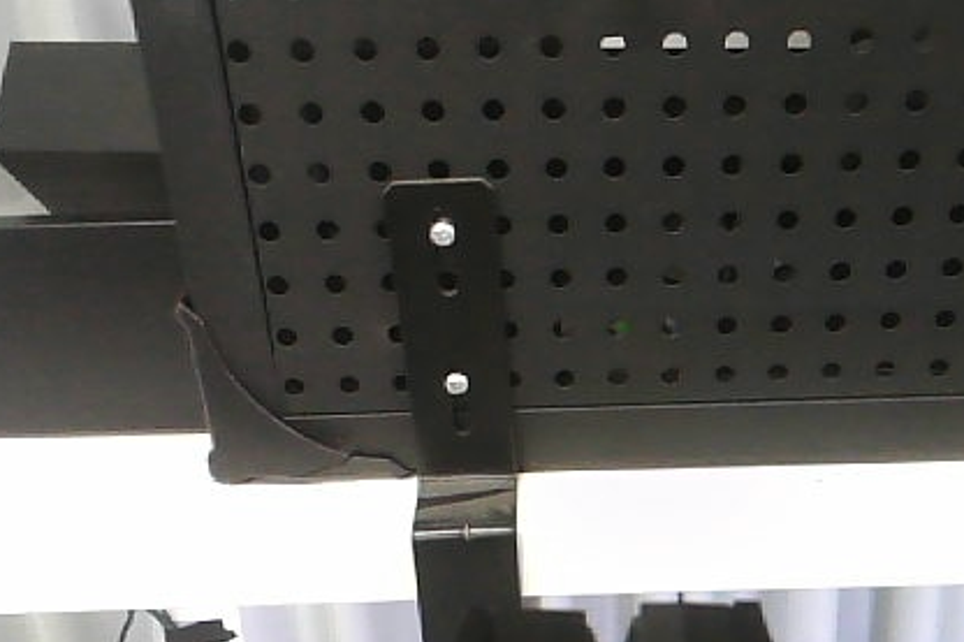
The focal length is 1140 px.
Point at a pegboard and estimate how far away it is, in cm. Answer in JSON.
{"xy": [830, 142], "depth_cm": 31.8}
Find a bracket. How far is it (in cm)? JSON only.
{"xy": [443, 221], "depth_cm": 31.9}
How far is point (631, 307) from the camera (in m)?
0.340
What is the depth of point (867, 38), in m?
0.311
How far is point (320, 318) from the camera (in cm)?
33.5
